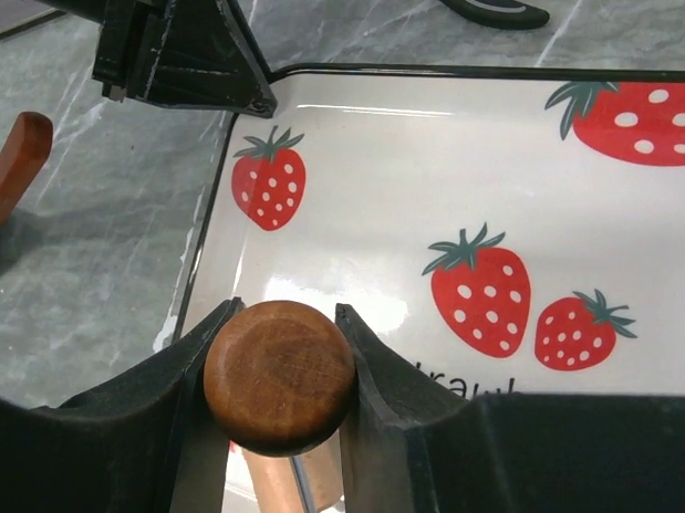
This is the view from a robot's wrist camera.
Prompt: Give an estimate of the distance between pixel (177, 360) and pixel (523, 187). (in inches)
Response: Roughly 8.1in.

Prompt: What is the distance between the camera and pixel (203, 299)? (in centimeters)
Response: I'd say 28.2cm.

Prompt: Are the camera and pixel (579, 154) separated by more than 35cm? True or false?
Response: false

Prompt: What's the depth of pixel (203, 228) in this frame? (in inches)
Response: Depth: 11.4in.

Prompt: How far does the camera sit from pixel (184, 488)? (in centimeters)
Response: 8.1cm or so.

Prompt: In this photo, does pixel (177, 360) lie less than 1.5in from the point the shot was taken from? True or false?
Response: false

